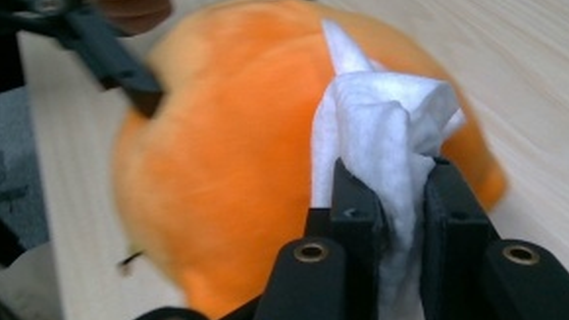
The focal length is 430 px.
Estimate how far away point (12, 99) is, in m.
1.422
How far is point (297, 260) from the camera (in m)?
0.066
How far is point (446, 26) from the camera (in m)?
0.276
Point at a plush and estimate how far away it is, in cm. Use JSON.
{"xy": [212, 160], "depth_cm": 12.5}
